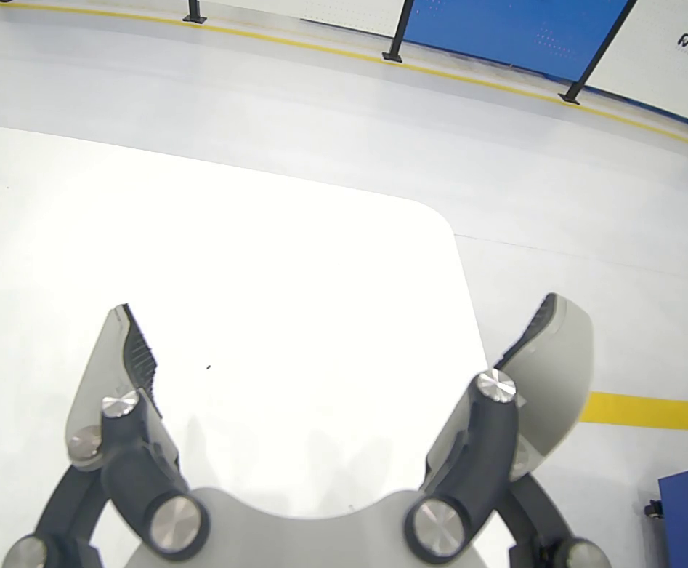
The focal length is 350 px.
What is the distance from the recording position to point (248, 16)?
2.245m

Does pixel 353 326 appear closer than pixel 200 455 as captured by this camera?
No

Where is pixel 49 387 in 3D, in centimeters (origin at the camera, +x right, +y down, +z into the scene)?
(-20.2, 7.0, 22.1)

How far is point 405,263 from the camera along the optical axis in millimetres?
369

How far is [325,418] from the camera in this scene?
25.0cm

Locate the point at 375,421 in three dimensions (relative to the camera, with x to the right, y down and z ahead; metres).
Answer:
(0.023, 0.100, 0.256)

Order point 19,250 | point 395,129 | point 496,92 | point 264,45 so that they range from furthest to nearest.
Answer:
1. point 496,92
2. point 264,45
3. point 395,129
4. point 19,250

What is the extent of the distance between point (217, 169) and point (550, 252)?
1.454 meters

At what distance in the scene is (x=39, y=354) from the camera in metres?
0.232

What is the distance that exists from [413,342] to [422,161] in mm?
1542

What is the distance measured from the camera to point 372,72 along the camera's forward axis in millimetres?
2179

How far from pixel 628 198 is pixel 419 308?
2.213m

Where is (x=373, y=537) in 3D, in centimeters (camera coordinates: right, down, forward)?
(0.5, 4.3, 5.8)

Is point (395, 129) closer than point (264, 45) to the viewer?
Yes

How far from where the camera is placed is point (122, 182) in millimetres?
356

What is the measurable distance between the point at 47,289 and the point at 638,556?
48.81 inches

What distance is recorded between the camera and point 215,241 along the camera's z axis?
0.332 metres

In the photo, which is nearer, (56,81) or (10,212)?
(10,212)

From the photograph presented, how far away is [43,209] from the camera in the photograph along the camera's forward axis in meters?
0.313

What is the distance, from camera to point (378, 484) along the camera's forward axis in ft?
0.754

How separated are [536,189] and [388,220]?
1662 millimetres

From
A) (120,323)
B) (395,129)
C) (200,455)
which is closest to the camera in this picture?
(120,323)

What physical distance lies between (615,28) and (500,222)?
2.091 meters
